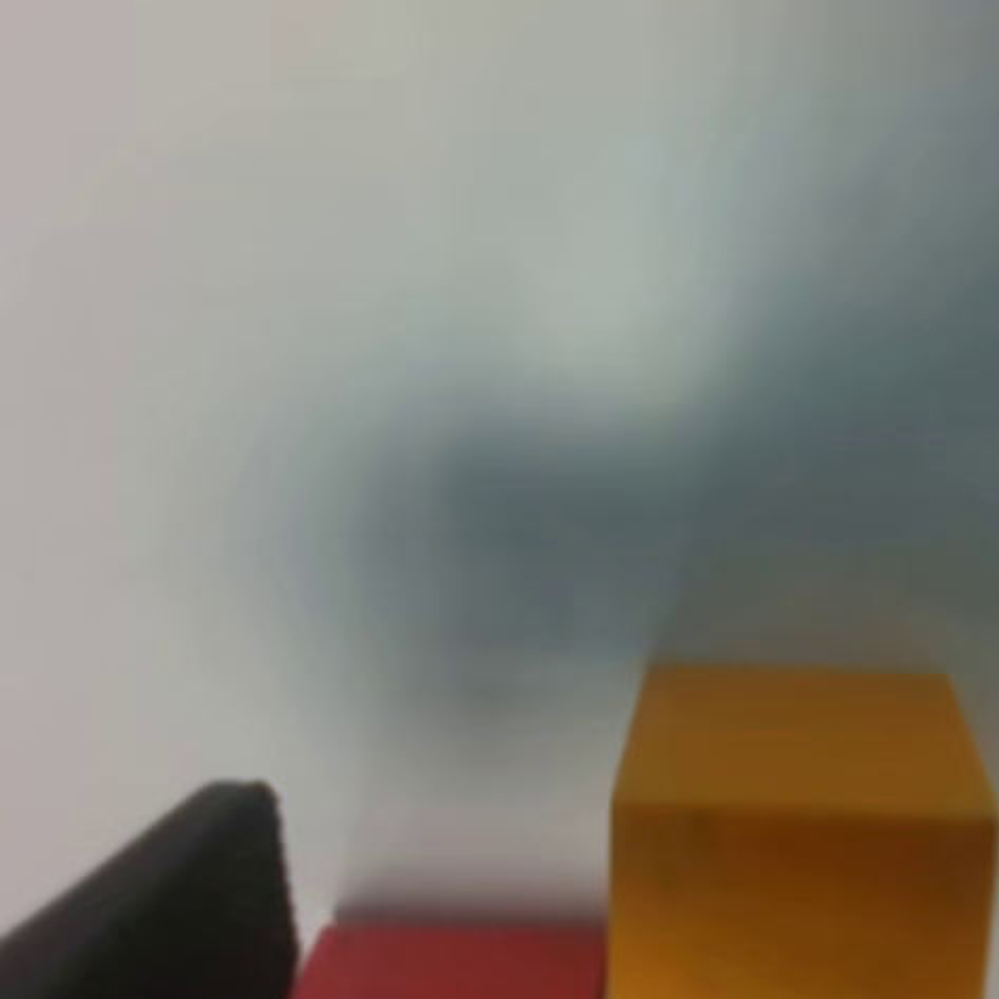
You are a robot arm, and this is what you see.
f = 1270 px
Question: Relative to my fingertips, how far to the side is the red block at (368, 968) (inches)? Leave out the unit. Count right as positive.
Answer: -1.7

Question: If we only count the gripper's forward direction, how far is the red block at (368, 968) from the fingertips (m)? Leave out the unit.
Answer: 0.031

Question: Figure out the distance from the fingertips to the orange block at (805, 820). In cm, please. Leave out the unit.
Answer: 0.8

